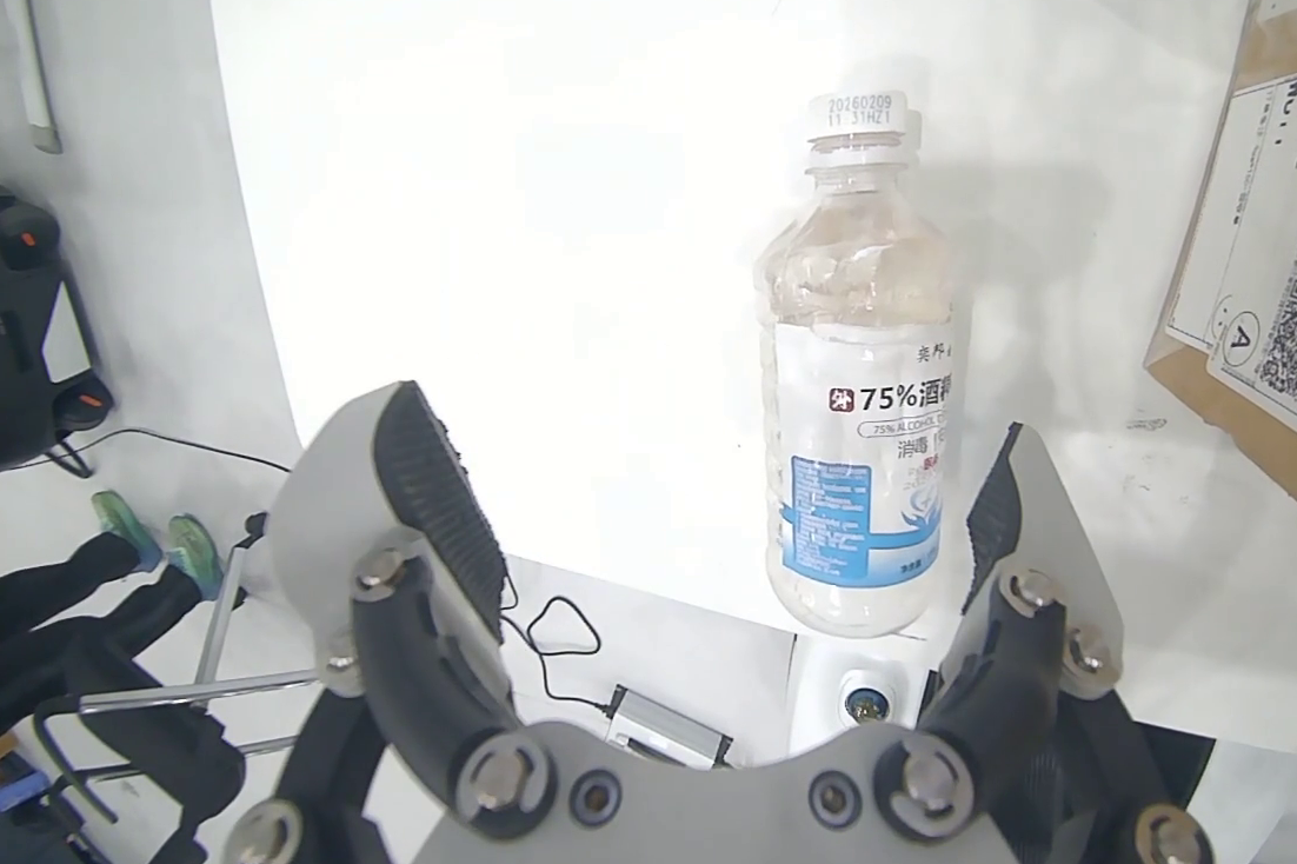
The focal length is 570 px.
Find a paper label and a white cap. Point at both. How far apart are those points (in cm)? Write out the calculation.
Paper label: pixel (864, 398), depth ≈ 13.2 cm
White cap: pixel (864, 135), depth ≈ 12.7 cm
Offset in the image plane ≈ 6.0 cm
Depth offset = 13.2 - 12.7 = 0.5 cm
Straight-line distance = √(offset in the image plane² + depth offset²) = √(6.0² + 0.5²) = 6.0 cm
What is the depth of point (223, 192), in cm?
103.0
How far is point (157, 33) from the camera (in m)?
0.936
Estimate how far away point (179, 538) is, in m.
1.436
